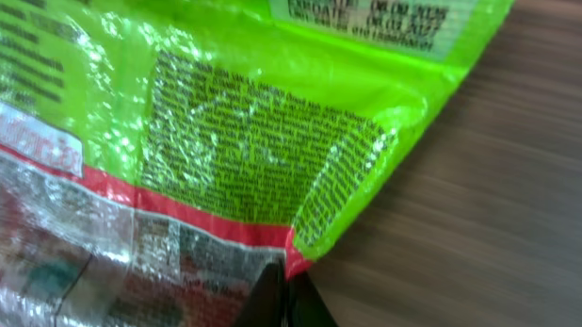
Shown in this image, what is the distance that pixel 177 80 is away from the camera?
8.6cm

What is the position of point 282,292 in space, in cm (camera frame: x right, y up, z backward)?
(-0.2, -3.4, -7.9)

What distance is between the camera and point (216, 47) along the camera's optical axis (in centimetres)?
8.2

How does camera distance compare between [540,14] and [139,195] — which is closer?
[540,14]

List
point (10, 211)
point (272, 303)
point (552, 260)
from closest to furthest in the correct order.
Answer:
1. point (272, 303)
2. point (552, 260)
3. point (10, 211)

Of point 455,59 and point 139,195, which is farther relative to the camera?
point 139,195

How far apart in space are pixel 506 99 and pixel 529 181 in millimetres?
24

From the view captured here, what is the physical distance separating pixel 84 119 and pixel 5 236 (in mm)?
60

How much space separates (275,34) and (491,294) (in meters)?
0.10

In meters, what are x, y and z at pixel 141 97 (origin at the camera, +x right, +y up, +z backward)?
(-0.044, 0.020, -0.089)

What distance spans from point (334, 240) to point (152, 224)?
0.198 feet

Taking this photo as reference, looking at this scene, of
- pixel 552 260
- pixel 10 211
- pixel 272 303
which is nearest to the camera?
pixel 272 303

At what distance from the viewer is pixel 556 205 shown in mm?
84

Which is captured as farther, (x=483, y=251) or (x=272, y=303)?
(x=483, y=251)

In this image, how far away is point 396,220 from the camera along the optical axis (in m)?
0.09

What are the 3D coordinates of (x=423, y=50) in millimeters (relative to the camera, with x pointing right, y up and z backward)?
(33, 28, -76)

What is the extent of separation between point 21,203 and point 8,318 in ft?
0.13

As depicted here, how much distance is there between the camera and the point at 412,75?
0.256 ft

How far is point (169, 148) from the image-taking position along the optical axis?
92mm

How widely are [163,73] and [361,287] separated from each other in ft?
0.30

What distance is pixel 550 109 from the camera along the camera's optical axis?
0.260 ft

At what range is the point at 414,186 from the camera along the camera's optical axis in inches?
3.57

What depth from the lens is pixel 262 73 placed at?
3.23 inches
